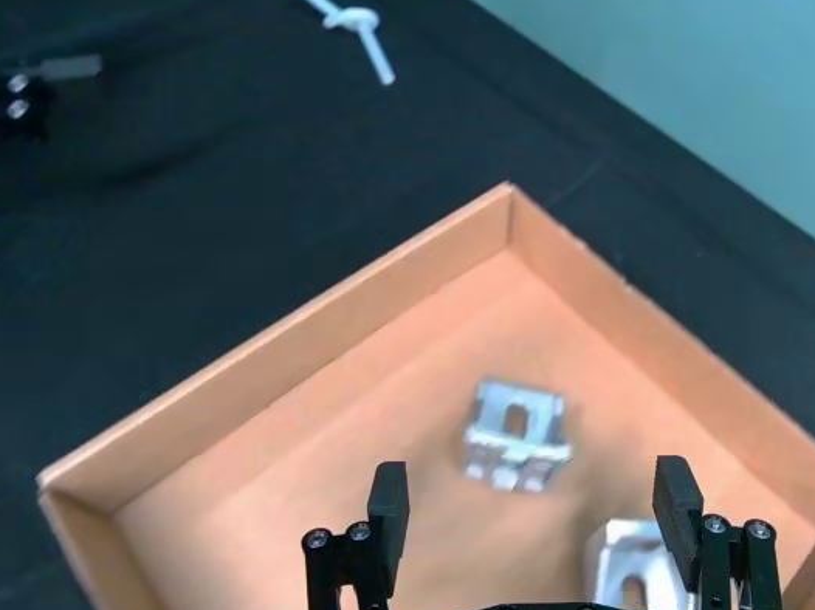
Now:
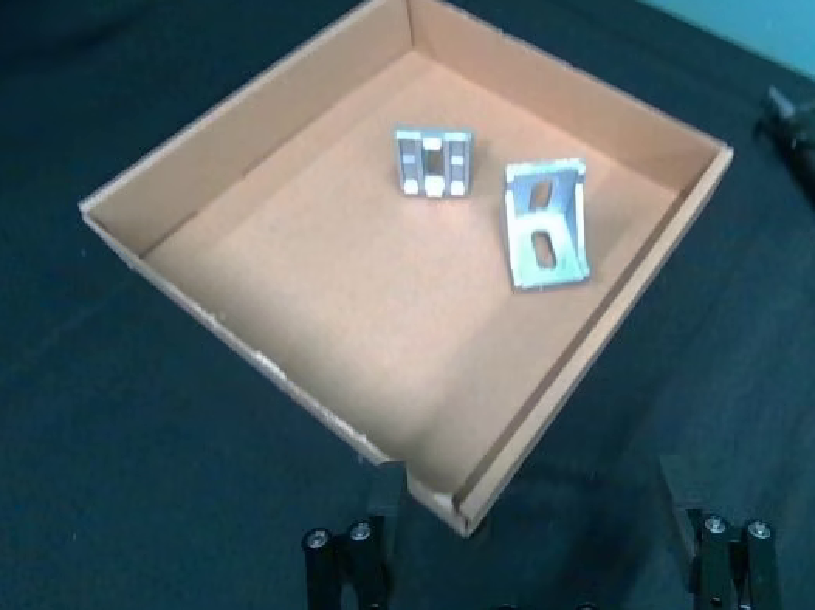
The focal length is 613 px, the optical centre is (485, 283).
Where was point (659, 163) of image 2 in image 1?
[804, 493]
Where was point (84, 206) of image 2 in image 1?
[45, 479]
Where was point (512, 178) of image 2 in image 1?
[614, 539]
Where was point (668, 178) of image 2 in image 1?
[814, 514]
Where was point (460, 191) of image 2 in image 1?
[538, 488]
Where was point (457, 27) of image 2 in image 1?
[569, 252]
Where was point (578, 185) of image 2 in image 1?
hidden
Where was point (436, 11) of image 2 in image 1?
[545, 226]
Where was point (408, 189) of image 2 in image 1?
[470, 473]
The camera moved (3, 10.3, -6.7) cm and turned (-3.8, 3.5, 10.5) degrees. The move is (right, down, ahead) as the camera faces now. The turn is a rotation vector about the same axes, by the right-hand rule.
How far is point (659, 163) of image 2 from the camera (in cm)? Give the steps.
Same point in image 1: (804, 493)
Lens distortion: small
With the camera's turn undone = (804, 493) rotated by (3.8, -3.5, -10.5) degrees = (781, 388)
Shift in y = 388 − 163 = 225 px
Pixels from centre = 388 − 283 = 105 px
Depth = (focal length × move down − pixels from centre × move ahead) / shift = (613 × 10.3 − 105 × (-6.7)) / 225 = (6313.9 − (-703.5)) / 225 = 7017.4 / 225 = 31.2 cm
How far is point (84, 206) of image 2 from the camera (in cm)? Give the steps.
Same point in image 1: (45, 479)
Lens distortion: small
With the camera's turn undone = (45, 479) rotated by (3.8, -3.5, -10.5) degrees = (38, 524)
Shift in y = 524 − 206 = 318 px
Pixels from centre = 524 − 283 = 241 px
Depth = (focal length × move down − pixels from centre × move ahead) / shift = (613 × 10.3 − 241 × (-6.7)) / 318 = (6313.9 − (-1614.7)) / 318 = 7928.6 / 318 = 24.9 cm
